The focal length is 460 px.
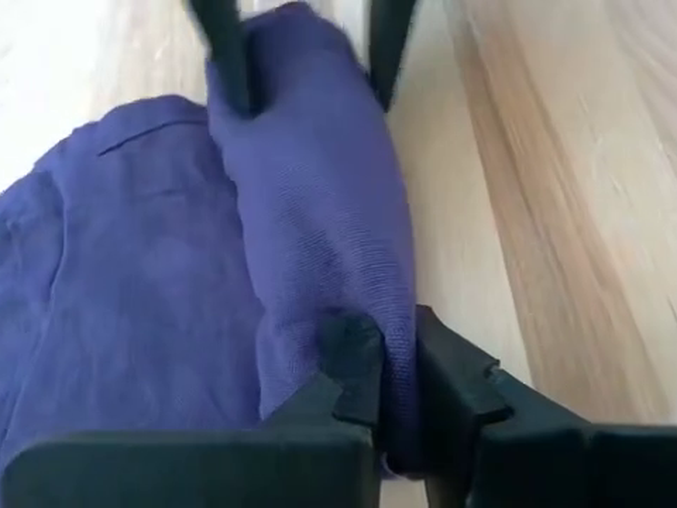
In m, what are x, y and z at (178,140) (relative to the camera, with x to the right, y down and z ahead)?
(-0.054, -0.039, 0.156)

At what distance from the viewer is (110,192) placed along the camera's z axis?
0.154 meters

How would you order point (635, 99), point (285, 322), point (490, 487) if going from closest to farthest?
point (490, 487) → point (285, 322) → point (635, 99)

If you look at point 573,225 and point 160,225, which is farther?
point 160,225

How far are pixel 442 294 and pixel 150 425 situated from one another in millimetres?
86

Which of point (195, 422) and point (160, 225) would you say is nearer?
point (195, 422)

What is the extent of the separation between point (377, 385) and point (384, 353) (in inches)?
0.61

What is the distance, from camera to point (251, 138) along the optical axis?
12.3 cm

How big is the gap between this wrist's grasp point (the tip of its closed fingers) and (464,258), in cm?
3.2

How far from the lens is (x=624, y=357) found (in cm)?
10.6

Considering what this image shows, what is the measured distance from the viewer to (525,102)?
0.445 ft

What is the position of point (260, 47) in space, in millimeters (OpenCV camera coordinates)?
(-23, -60, 134)

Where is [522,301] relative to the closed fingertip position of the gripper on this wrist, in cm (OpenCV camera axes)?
(3.5, -0.8, 0.6)

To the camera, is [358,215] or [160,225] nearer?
[358,215]

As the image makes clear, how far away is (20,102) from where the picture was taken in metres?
0.186

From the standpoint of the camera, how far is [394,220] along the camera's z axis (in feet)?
0.344

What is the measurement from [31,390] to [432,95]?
0.490 ft

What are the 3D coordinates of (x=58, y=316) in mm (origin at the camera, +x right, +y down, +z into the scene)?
(-86, 19, 141)

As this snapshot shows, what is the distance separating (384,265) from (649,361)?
0.067 metres

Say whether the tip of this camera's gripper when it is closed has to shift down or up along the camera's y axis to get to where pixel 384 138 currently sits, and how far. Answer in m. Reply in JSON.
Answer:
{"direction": "up", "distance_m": 0.050}

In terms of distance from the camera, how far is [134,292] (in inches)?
5.45

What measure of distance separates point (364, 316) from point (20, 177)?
15.1 cm

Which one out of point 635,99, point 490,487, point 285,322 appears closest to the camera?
point 490,487

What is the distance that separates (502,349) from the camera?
4.42 inches

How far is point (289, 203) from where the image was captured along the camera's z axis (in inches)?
4.32

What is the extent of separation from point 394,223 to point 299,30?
0.070m

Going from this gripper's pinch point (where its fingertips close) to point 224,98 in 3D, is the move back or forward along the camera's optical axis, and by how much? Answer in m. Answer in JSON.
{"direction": "forward", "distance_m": 0.023}
